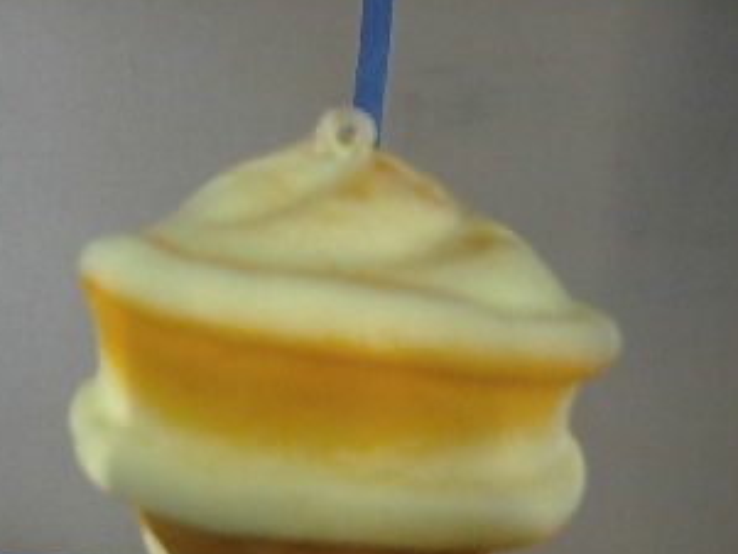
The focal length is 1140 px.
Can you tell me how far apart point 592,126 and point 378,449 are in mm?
287

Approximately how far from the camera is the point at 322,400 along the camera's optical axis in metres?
0.13

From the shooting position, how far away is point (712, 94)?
39.8 centimetres

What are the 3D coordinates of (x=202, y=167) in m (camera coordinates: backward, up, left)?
(-0.395, 0.038, 0.058)

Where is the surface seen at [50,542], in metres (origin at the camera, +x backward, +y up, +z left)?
(-0.439, -0.104, 0.124)

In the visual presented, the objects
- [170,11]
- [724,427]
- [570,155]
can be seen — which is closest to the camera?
[170,11]

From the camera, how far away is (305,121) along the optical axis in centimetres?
39.2

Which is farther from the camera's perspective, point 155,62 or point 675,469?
point 675,469

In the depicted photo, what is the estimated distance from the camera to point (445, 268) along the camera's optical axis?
0.451 ft

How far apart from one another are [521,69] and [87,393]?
0.28 m

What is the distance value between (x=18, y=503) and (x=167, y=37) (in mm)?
189

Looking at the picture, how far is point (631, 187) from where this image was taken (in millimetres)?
407

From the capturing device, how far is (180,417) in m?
0.13

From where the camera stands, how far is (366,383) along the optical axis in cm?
13.0

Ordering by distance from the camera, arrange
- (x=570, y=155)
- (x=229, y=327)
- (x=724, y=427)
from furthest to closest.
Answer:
(x=724, y=427)
(x=570, y=155)
(x=229, y=327)

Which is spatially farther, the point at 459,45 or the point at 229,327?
the point at 459,45

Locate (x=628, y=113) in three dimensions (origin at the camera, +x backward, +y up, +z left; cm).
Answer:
(-39.9, 5.6, -8.7)

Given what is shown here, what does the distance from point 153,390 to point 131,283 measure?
0.041 feet

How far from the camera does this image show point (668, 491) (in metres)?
0.45

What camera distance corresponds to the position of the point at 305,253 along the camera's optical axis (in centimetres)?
13.3

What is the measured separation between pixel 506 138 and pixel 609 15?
0.171ft

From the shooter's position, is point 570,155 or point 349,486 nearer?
point 349,486

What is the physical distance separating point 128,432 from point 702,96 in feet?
1.03
